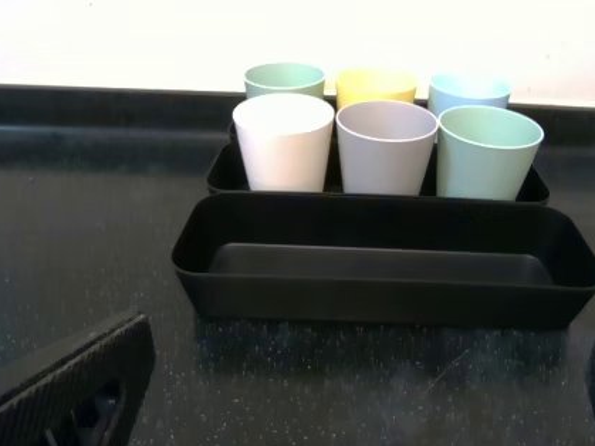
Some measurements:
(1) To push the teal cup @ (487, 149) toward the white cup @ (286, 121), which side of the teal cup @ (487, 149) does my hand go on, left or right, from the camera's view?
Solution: right
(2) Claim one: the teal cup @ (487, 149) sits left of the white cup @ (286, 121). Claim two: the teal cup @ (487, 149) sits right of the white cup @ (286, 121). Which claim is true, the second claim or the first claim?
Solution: the second claim
